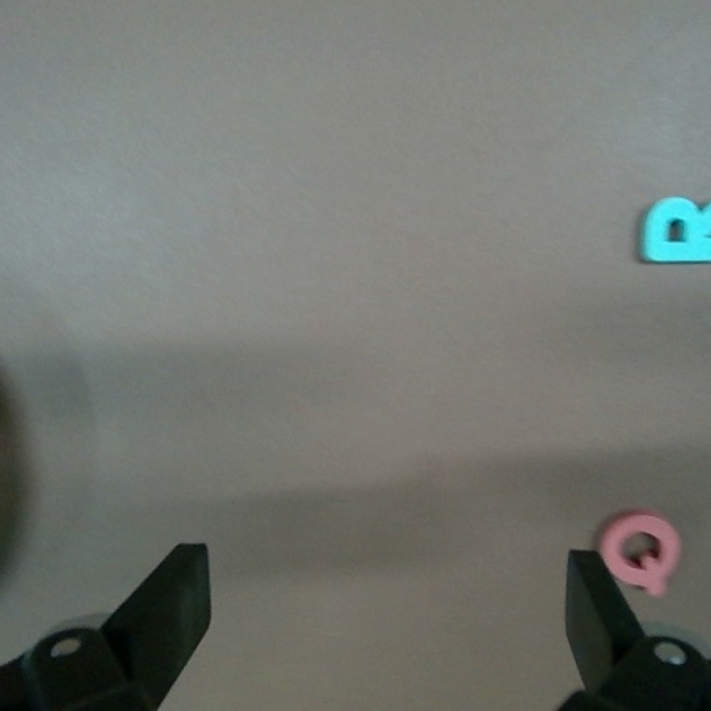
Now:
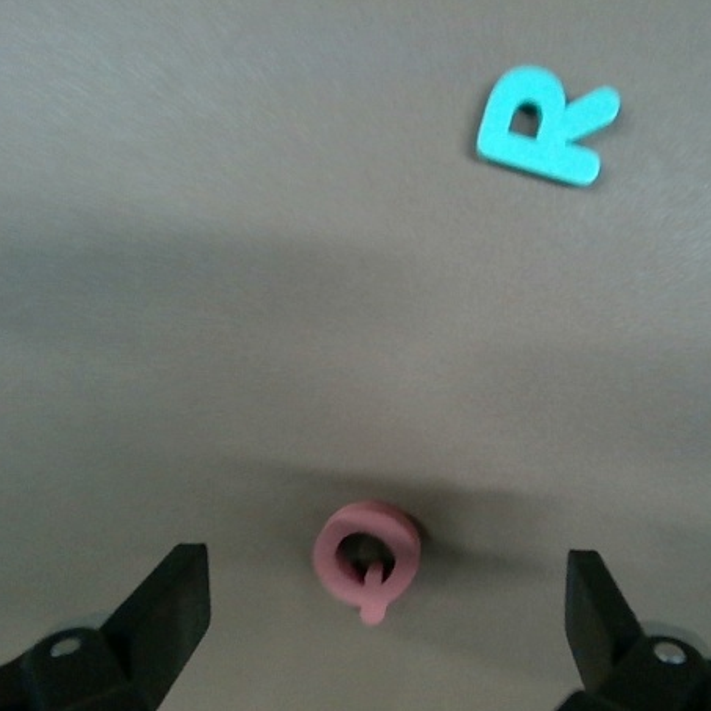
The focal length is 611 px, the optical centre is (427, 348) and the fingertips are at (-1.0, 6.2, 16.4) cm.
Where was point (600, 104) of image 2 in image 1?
out of view
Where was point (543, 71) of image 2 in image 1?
[681, 198]
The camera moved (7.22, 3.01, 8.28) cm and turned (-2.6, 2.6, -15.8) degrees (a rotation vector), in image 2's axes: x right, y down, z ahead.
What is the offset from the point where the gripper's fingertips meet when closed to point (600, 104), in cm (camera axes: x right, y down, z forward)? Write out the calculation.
In image 1: out of view, so can't triangulate
Depth ~ 15.9 cm
Right of the camera = (x - centre x) * depth / focal length = (600 - 427) * 15.9 / 611 = 4.5 cm
Down from the camera = (y - centre y) * depth / focal length = (104 - 348) * 15.9 / 611 = -6.3 cm
Offset = (right, down, depth) - fingertips = (4.5, -6.3, 15.9) - (-1.0, 6.2, 16.4) = (5.5, -12.5, -0.5) cm
Between the fingers? no
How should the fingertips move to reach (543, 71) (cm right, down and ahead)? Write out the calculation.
In image 1: (681, 198)
Lens distortion: small
Corrected for the turn = (681, 198) rotated by (2.6, -2.6, 15.8) degrees = (686, 243)
Shift in y = 243 - 71 = 172 px
Pixels from centre = 243 - 348 = -105 px
Depth = (focal length * move down - pixels from centre * move ahead) / shift = (611 * 3.01 - (-105) * 8.28) / 172 = (1839.11 - (-869.4)) / 172 = 2708.51 / 172 = 15.7 cm
Right of the camera = (x - centre x) * depth / focal length = (543 - 427) * 15.7 / 611 = 3.0 cm
Down from the camera = (y - centre y) * depth / focal length = (71 - 348) * 15.7 / 611 = -7.1 cm
Offset = (right, down, depth) - fingertips = (3.0, -7.1, 15.7) - (-1.0, 6.2, 16.4) = (4.0, -13.3, -0.7) cm
Between the fingers? no
